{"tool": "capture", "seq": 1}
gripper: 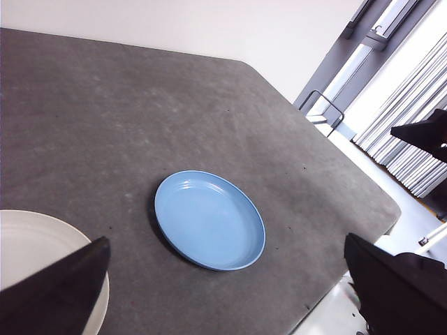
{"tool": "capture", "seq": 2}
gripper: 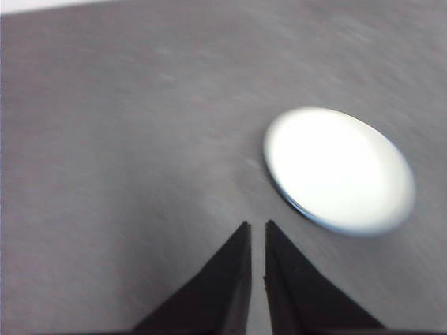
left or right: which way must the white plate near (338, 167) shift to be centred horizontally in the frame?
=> left
